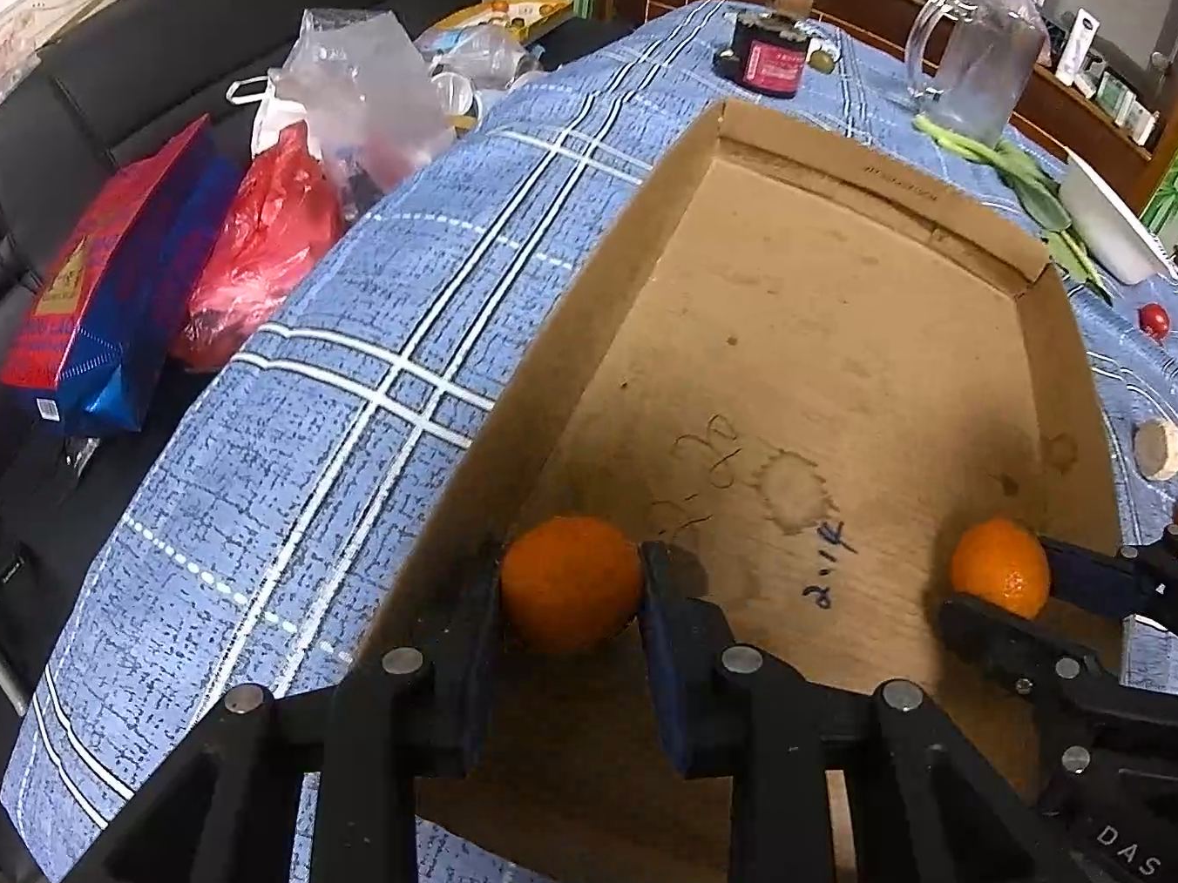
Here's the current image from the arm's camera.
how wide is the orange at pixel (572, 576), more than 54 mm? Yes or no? no
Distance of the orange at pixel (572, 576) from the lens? 100 mm
